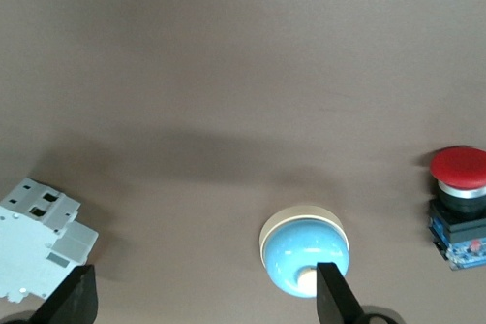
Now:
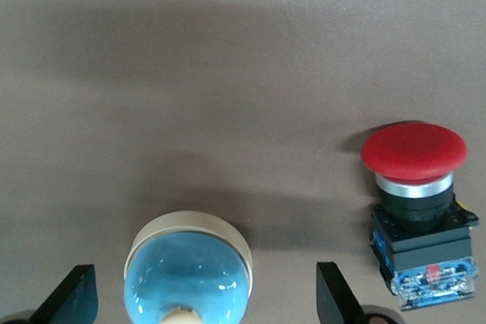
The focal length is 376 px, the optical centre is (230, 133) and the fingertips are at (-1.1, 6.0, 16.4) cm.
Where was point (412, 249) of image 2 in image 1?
[462, 230]
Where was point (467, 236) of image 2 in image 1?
out of view
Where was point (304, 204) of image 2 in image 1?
[386, 198]
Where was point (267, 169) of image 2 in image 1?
[362, 176]
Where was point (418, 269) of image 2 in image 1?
[465, 242]
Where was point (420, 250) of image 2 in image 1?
[467, 231]
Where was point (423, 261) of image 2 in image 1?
[469, 237]
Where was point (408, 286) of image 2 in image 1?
[457, 254]
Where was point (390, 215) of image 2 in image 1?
[447, 208]
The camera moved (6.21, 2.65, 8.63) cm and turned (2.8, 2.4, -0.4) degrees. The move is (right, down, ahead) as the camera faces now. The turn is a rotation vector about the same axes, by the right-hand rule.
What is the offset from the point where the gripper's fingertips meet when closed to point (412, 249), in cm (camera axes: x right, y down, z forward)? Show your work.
In image 1: (462, 230)
Lens distortion: small
Without the rotation = (462, 230) rotated by (-2.8, -2.4, 0.4) degrees = (443, 249)
Disparity in x = 443 - 412 = 31 px
Pixels from centre = 443 - 230 = 213 px
Depth = (focal length * move right - pixels from centre * move ahead) / disparity = (376 * 6.21 - 213 * 8.63) / 31 = (2334.96 - 1838.19) / 31 = 496.77 / 31 = 16.0 cm
Right of the camera = (x - centre x) * depth / focal length = (412 - 230) * 16.0 / 376 = 7.7 cm
Down from the camera = (y - centre y) * depth / focal length = (249 - 133) * 16.0 / 376 = 4.9 cm
Offset = (right, down, depth) - fingertips = (7.7, 4.9, 16.0) - (-1.1, 6.0, 16.4) = (8.8, -1.1, -0.4) cm
Is that point where the fingertips would close? no
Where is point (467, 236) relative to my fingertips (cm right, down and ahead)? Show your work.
In image 1: out of view, so can't triangulate
Depth ~ 15.0 cm
Right of the camera = (x - centre x) * depth / focal length = (467 - 230) * 15.0 / 376 = 9.5 cm
Down from the camera = (y - centre y) * depth / focal length = (236 - 133) * 15.0 / 376 = 4.1 cm
Offset = (right, down, depth) - fingertips = (9.5, 4.1, 15.0) - (-1.1, 6.0, 16.4) = (10.6, -1.9, -1.4) cm
Is that point where the fingertips would close? no
